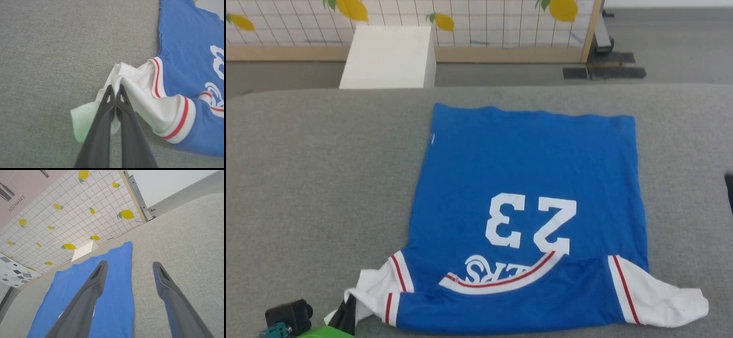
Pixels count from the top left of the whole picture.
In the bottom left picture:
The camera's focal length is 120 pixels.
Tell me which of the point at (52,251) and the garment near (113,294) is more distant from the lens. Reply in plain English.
Between the point at (52,251) and the garment near (113,294), the greater distance from the camera belongs to the point at (52,251).
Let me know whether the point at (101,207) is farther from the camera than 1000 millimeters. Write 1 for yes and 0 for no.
0
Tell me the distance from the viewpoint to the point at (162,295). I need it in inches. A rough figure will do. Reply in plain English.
The distance between the lens and the point at (162,295) is 3 inches.
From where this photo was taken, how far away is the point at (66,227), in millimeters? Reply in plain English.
The distance from the camera to the point at (66,227) is 937 millimeters.
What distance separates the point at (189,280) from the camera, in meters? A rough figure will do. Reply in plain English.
The camera is separated from the point at (189,280) by 0.20 meters.
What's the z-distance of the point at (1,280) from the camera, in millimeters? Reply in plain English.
From the lens, the point at (1,280) is about 1438 millimeters away.
